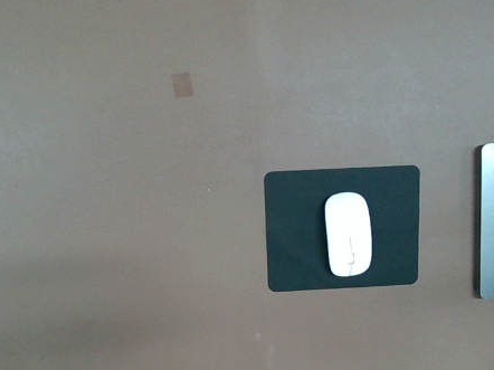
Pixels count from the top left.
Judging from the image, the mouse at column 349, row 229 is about 11.2 centimeters long.
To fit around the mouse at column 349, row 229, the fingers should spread 6.1 centimeters.
